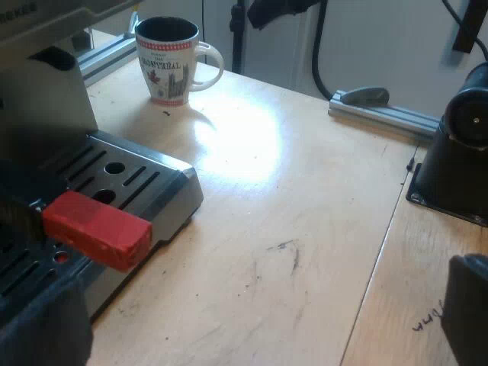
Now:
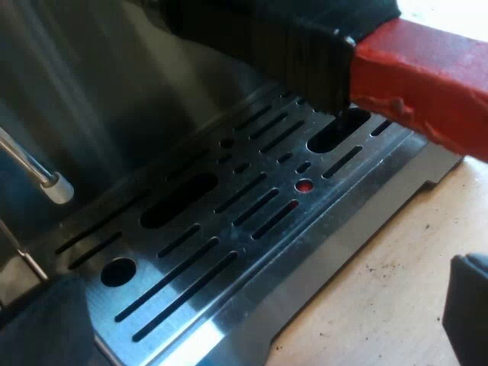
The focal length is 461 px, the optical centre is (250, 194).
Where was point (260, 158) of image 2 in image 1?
[24, 238]
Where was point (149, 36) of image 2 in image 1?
out of view
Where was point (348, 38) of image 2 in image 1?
[37, 207]
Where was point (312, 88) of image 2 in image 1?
[24, 228]
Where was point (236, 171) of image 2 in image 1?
[4, 250]
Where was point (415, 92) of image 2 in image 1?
[72, 235]
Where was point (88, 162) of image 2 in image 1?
out of view
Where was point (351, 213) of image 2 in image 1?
[98, 274]
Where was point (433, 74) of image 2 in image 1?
[78, 228]
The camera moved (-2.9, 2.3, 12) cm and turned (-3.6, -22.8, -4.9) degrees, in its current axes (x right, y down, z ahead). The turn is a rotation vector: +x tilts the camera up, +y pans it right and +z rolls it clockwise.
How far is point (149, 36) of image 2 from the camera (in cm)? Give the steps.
Match in image 1: out of view, so can't triangulate
Depth: about 26.5 cm
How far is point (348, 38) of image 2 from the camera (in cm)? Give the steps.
Match in image 1: (37, 207)
Lens distortion: small
With the camera's turn undone = (37, 207) rotated by (3.6, 22.8, 4.9) degrees = (235, 169)
Disparity in y = 169 - 38 = 131 px
Pixels from centre = 169 - 194 = -25 px
Depth = (focal length * move down - pixels from centre * move ahead) / disparity = (461 * 2.3 - (-25) * 12) / 131 = (1060.3 - (-300)) / 131 = 1360.3 / 131 = 10.4 cm
